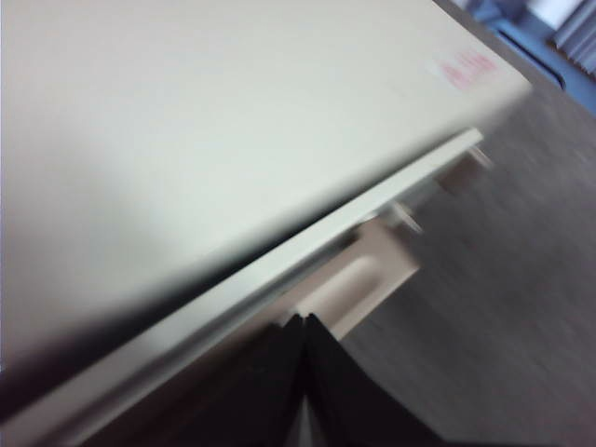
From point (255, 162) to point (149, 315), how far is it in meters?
0.056

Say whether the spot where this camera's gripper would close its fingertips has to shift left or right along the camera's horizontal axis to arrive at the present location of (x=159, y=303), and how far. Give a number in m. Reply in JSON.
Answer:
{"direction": "left", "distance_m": 0.039}

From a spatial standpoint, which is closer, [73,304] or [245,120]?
[73,304]

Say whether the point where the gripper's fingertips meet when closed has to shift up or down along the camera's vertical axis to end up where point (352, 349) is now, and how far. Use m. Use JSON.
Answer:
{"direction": "down", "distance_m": 0.070}

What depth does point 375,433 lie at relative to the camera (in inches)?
2.61

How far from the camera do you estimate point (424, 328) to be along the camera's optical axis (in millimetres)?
369

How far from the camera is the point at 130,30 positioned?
15.1 centimetres

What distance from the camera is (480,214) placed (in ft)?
1.552

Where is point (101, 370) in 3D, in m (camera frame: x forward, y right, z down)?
(0.091, -0.044, 0.031)

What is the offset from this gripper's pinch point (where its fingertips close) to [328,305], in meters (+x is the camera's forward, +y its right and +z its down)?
(0.008, 0.006, -0.004)

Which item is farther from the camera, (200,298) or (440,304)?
(440,304)

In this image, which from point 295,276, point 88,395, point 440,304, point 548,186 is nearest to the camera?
point 88,395

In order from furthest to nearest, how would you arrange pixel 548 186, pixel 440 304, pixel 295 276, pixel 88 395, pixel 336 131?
pixel 548 186 > pixel 440 304 > pixel 336 131 > pixel 295 276 > pixel 88 395

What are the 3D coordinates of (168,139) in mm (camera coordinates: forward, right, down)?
(130, -42, -26)

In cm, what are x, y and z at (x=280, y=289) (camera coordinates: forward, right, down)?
(12.9, -0.8, 2.0)

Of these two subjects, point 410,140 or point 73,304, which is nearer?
point 73,304

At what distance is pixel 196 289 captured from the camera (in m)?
0.119

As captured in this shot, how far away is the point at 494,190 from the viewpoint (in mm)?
505

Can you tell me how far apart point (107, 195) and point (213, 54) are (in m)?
0.072

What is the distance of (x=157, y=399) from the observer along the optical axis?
0.343 feet

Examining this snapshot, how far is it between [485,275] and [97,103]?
395 mm

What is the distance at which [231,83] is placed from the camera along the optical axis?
0.497 feet

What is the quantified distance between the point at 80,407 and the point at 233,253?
0.052m

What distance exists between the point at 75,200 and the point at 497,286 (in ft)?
1.334

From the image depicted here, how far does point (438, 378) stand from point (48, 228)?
32.2 cm

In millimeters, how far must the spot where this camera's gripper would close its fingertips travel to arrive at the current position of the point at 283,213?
35

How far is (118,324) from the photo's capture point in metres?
0.104
